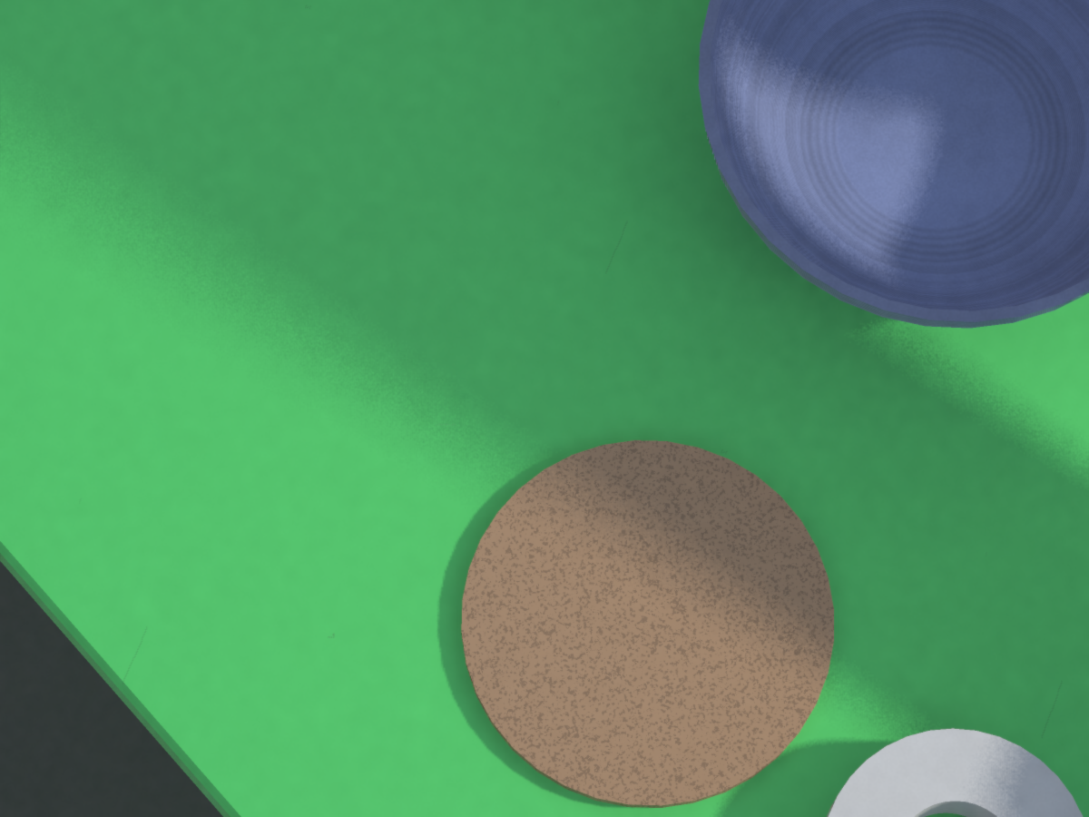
Query: How far off is point x=17, y=196 from whoever took this picture? Measure in mm.
Result: 947 mm
Query: How far back from the lens is the coaster near x=647, y=624? Measure in mm.
Result: 913 mm
Query: What's the depth of point x=610, y=474 in this frame? Measure in mm.
Result: 924 mm
Query: Please estimate how far point x=922, y=785 lies from the coaster near x=647, y=624. Measure in mm.
Result: 84 mm
Query: Next, the distance between point x=1082, y=673 and point x=917, y=483. Measure in mm.
Result: 67 mm
Query: Taking depth into account, what's the distance between point x=798, y=663 and point x=642, y=803? Measure in mm.
Result: 56 mm
Query: Distance between point x=17, y=196 and point x=610, y=474 please
Measure in mm.
Result: 180 mm
Query: What distance separates point x=642, y=803 from the camera? Measure in mm.
Result: 900 mm
